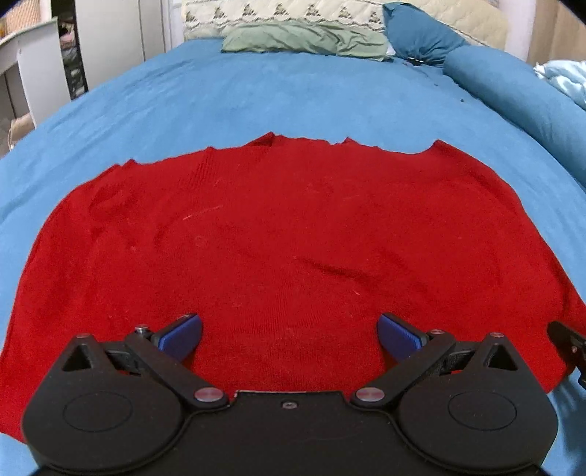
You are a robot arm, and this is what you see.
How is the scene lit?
Bright, fairly even light
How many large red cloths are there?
There is one large red cloth.
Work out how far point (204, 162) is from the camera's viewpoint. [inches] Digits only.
9
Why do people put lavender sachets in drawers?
They keep clothes smelling fresh and help deter moths.
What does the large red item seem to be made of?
Soft fabric
